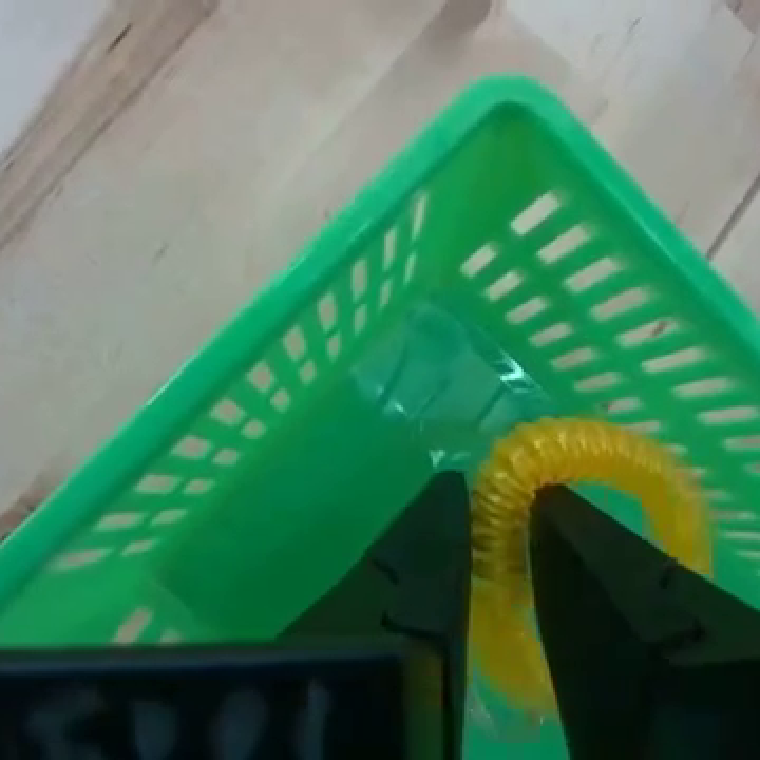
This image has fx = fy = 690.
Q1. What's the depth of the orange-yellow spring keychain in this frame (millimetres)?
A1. Roughly 108 mm

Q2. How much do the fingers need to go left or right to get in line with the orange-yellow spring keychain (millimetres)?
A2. Right 9 mm

